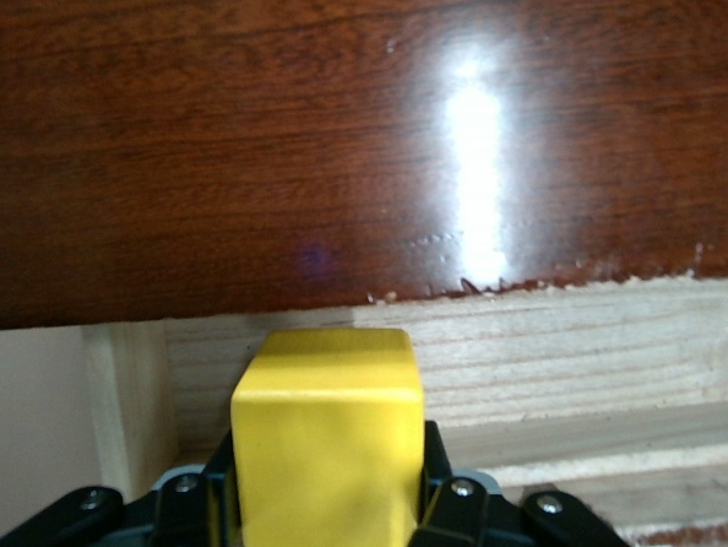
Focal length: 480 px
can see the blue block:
No
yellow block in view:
Yes
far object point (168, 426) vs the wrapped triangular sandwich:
Not in view
